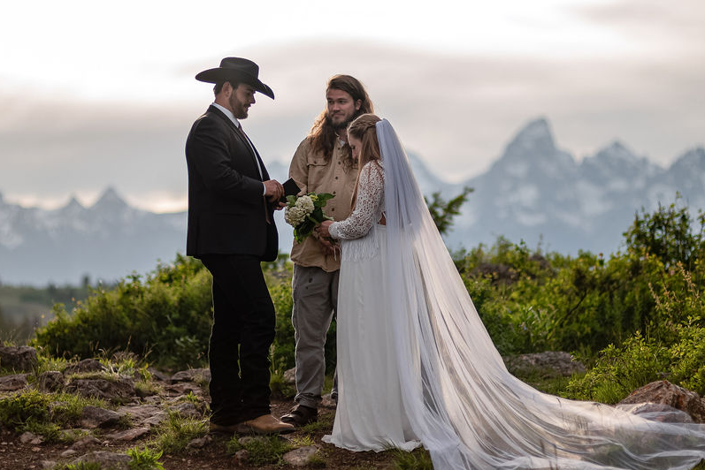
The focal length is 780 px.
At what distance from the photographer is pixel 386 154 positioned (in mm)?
5891

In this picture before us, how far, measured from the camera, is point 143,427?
655 centimetres

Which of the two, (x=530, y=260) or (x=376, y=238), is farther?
(x=530, y=260)

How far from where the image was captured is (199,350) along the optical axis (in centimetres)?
1051

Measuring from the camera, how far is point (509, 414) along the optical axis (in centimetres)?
541

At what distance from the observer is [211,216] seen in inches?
226

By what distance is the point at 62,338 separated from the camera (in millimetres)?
10829

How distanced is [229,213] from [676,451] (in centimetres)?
340

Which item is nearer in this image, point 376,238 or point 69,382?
point 376,238

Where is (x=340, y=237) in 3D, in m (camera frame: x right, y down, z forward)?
(-0.10, 0.02, 6.00)

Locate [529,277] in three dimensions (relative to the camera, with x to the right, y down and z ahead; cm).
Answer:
(288, 70, 1268)

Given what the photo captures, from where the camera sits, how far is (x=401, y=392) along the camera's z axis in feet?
18.5

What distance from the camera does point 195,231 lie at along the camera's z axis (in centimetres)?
584

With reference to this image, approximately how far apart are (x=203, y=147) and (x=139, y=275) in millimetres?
7275

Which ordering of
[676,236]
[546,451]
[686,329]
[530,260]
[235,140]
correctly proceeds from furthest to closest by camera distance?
[530,260], [676,236], [686,329], [235,140], [546,451]

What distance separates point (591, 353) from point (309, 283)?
4346 mm

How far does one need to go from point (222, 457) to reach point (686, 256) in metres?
7.09

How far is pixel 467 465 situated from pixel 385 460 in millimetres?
668

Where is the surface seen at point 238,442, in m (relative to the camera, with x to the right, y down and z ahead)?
(-0.86, 1.56, 5.81)

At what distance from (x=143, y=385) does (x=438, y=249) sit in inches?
143

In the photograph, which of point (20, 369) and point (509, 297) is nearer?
point (20, 369)

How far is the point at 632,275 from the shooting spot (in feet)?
34.4

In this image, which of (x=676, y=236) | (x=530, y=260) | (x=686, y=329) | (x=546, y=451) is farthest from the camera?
(x=530, y=260)
